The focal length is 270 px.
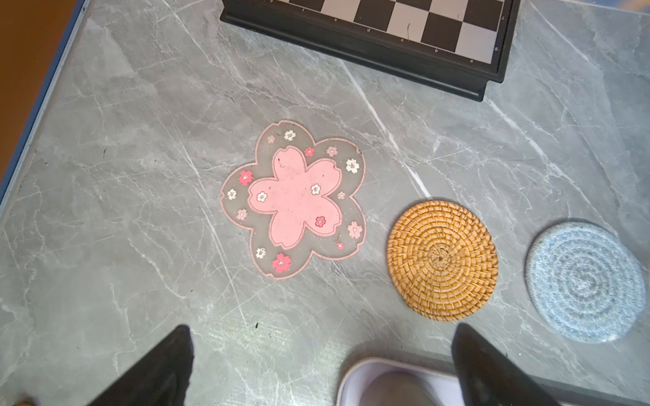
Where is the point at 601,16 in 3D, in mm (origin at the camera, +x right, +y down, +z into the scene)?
(328, -207, 307)

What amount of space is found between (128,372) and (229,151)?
0.240 meters

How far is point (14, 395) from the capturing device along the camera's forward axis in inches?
10.24

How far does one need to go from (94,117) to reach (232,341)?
0.904ft

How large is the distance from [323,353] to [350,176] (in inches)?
6.44

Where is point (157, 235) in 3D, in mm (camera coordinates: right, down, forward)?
(-172, 31, 278)

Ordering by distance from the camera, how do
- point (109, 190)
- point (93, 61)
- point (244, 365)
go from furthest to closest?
point (93, 61) → point (109, 190) → point (244, 365)

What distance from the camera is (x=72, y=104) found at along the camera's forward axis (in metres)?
0.299

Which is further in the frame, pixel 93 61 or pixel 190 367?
pixel 93 61

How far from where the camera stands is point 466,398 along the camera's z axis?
90 millimetres

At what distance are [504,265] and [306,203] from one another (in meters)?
0.206

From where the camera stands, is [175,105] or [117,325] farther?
[175,105]

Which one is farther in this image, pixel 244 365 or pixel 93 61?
pixel 93 61

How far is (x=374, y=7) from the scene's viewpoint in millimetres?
270

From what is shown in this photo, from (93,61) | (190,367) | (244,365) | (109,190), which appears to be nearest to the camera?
(190,367)

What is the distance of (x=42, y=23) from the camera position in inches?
12.97

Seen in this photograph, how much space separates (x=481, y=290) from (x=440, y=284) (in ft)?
0.130

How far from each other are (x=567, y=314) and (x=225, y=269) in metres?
0.335

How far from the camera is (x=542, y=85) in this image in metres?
0.296

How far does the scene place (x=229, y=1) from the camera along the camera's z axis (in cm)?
28.0

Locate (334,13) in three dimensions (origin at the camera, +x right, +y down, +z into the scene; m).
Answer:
(0.010, -0.185, 0.269)

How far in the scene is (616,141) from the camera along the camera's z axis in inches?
11.25

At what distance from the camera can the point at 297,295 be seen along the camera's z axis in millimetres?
269
